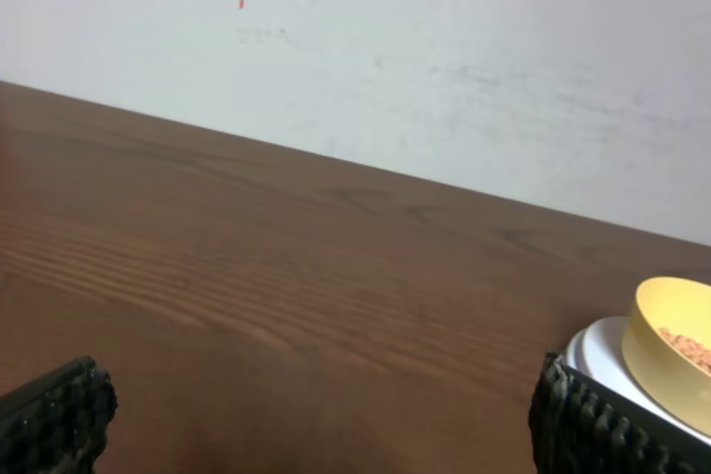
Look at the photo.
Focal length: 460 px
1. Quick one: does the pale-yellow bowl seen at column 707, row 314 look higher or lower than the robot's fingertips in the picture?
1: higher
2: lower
1
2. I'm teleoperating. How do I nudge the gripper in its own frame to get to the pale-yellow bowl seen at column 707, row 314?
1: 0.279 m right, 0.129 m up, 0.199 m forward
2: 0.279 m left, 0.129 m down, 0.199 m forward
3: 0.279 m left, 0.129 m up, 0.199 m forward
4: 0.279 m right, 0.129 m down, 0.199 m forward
4
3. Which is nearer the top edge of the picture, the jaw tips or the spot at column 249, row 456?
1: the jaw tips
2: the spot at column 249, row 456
1
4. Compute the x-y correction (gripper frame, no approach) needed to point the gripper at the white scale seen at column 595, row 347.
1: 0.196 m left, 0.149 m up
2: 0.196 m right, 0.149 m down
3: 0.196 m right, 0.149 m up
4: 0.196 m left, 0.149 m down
2
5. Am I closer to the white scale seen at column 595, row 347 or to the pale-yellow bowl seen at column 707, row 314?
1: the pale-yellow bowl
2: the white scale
2
